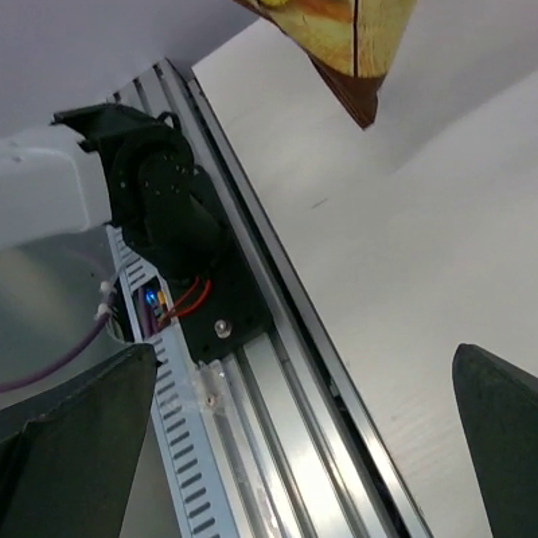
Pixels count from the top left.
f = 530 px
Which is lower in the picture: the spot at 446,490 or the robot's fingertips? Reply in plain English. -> The spot at 446,490 is lower in the picture.
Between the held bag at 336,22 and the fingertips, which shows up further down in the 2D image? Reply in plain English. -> In the 2D image, the fingertips appear further down.
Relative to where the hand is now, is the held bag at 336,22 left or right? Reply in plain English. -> To line up with the held bag at 336,22, the gripper must shift right.
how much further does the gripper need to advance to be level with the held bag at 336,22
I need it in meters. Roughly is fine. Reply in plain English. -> The remaining forward travel before the fingers are even with the held bag at 336,22 is 0.22 meters.
